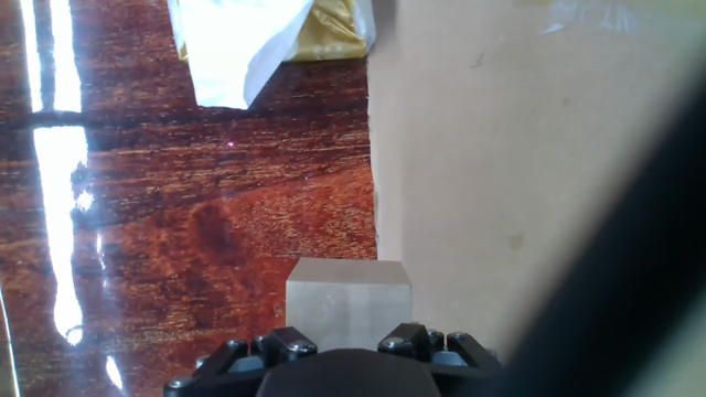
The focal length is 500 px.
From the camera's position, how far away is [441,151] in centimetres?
37.4

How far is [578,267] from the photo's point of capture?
1.243ft

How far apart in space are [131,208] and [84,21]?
0.472 feet

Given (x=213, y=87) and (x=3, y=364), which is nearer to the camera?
(x=213, y=87)

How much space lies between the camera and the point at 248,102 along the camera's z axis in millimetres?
356

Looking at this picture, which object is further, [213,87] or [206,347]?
[206,347]

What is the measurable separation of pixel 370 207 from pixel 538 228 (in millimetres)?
128

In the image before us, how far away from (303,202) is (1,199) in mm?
228

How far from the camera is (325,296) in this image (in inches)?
7.26

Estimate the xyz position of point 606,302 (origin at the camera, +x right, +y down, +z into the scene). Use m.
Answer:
(0.190, 0.083, 0.381)

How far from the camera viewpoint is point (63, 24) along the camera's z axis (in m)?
0.37

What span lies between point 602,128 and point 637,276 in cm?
11.5

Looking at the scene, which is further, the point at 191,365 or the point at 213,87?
the point at 191,365

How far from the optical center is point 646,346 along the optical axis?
383 millimetres

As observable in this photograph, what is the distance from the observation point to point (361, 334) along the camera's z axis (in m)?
0.18

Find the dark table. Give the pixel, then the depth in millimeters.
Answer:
(166, 221), 382 millimeters

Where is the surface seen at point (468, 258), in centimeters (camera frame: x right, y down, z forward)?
(8.5, 4.9, 37.9)

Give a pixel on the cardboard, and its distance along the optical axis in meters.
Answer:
(519,143), 0.373 meters

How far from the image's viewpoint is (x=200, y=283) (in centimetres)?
38.4
